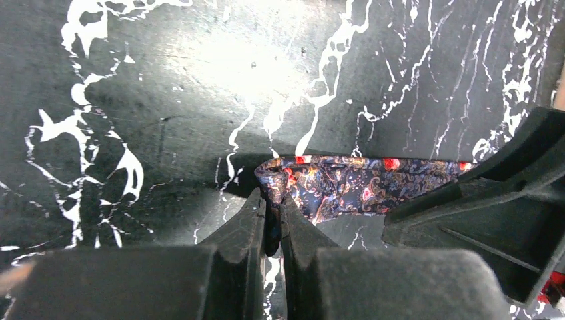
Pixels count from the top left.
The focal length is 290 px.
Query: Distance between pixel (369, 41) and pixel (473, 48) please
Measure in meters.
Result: 0.112 m.
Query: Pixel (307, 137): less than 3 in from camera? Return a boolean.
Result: False
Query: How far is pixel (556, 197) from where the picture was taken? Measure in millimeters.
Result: 137 mm.
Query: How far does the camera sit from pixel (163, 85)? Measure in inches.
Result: 5.9 in.
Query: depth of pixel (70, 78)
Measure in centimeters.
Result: 13.4 cm.
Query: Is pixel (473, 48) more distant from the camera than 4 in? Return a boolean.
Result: True
